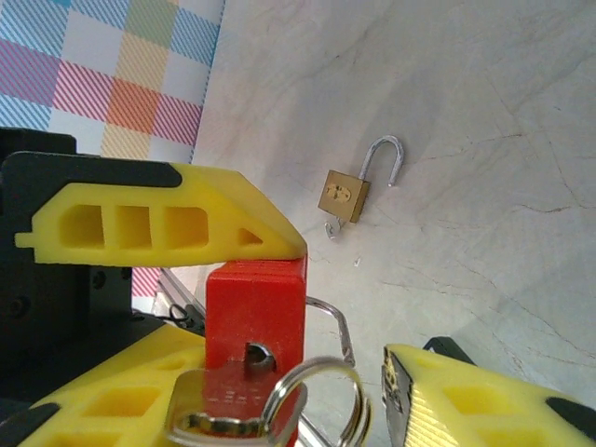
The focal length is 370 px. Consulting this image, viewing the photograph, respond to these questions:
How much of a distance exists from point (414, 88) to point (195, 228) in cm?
27.2

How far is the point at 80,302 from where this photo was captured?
12.7cm

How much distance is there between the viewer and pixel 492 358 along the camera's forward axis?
0.737 feet

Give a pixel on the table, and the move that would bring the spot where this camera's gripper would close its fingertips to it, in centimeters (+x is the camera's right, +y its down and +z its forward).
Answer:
[484, 140], offset (12.9, -9.3, 15.5)

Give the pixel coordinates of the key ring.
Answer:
(313,410)

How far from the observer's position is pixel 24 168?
0.082 m

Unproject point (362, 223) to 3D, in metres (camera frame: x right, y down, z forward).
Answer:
(0.062, -0.002, 0.331)

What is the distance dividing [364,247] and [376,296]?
0.045m

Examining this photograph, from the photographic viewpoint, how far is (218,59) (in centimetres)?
70.4

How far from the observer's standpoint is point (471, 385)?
0.071 metres

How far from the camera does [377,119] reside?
33.3 centimetres

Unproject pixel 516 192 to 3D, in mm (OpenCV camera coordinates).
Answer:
(139, -20, 227)

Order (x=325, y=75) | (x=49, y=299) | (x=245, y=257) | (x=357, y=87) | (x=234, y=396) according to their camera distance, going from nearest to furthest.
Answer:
(x=234, y=396)
(x=245, y=257)
(x=49, y=299)
(x=357, y=87)
(x=325, y=75)

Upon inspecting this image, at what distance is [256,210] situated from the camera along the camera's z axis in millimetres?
93

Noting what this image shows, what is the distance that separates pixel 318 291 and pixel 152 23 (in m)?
0.650

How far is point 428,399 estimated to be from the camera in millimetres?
65

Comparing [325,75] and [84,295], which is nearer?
[84,295]

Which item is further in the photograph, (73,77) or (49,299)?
(73,77)

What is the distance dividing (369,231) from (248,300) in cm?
26.0
